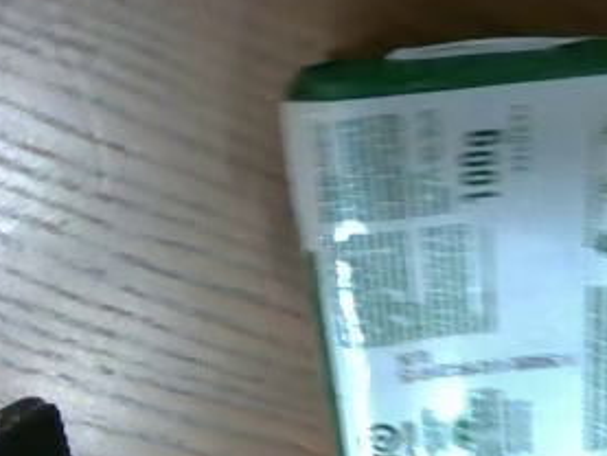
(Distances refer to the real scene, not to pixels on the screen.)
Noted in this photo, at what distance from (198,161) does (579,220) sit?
6.7 centimetres

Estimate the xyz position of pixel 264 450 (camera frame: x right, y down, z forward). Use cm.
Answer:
(-0.8, 4.6, 15.3)

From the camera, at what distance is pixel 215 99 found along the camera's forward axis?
12.7 cm

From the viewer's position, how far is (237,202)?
5.24 inches

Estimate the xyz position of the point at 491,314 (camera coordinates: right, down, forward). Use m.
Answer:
(0.029, 0.013, 0.106)

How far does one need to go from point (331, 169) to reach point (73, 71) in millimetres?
55

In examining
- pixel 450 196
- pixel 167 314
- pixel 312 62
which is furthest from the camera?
pixel 167 314

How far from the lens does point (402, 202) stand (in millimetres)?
100

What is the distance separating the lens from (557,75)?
92 mm

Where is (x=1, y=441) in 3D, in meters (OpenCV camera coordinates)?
(-0.036, 0.026, 0.092)

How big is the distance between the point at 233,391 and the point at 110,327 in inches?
1.07

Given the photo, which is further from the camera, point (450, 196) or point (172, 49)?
point (172, 49)

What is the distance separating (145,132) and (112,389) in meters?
0.054

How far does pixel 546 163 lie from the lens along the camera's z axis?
0.314 ft

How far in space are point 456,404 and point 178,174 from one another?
0.063 meters

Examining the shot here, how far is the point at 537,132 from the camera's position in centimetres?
9.4

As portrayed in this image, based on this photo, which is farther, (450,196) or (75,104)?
(75,104)

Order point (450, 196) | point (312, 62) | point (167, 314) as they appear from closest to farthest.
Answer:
point (450, 196)
point (312, 62)
point (167, 314)

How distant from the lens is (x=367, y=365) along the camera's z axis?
112 millimetres

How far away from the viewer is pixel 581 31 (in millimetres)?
116

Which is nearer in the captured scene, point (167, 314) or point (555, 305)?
point (555, 305)

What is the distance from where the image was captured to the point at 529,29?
117 mm
